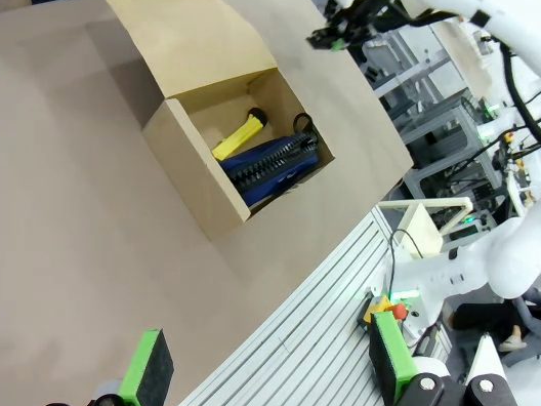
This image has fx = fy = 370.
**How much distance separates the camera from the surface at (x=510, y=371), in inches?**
Approximately 88 in.

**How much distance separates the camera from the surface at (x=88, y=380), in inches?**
Approximately 13 in.

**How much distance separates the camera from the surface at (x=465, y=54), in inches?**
Approximately 88 in.

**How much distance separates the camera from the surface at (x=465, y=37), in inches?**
Approximately 101 in.

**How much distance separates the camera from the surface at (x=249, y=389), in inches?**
Approximately 24 in.

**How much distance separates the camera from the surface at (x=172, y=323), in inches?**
Approximately 17 in.

